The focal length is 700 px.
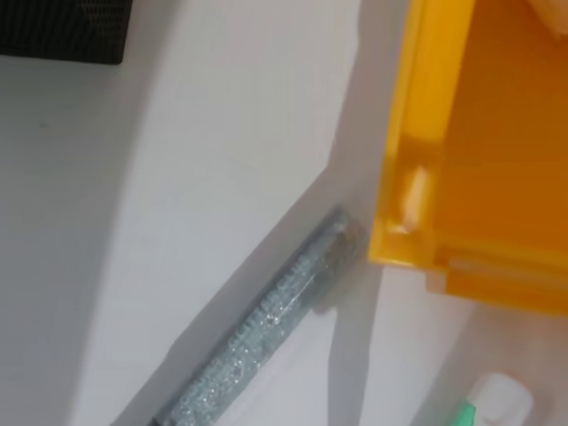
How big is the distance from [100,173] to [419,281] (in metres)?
0.11

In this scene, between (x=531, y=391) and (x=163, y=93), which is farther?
(x=163, y=93)

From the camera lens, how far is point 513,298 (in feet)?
0.57

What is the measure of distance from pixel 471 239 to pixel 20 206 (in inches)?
5.80

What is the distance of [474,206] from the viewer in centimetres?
21.3

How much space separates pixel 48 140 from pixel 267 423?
0.12 m

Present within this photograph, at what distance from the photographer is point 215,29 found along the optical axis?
9.30 inches

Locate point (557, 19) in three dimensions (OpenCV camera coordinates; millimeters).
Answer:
(80, -57, 208)

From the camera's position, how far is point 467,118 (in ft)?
0.72

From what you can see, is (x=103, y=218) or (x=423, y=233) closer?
(x=423, y=233)

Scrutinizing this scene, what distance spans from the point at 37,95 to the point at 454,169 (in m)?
0.14

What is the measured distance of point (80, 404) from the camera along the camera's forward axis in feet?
0.69

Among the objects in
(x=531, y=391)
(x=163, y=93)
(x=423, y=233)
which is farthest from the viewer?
(x=163, y=93)

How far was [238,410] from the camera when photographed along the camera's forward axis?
0.678ft

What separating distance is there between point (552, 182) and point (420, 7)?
119mm

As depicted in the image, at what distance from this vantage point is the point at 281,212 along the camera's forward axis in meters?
0.22

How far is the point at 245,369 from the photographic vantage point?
0.20m

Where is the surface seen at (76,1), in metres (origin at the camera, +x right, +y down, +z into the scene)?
(-0.059, -0.060, 0.197)

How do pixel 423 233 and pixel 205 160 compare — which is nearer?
pixel 423 233

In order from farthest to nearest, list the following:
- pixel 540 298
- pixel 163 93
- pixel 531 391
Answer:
pixel 163 93
pixel 531 391
pixel 540 298

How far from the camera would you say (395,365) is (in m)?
0.21

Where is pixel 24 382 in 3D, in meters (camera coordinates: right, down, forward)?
(-0.079, 0.051, 0.214)

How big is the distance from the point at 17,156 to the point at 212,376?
10.0 centimetres
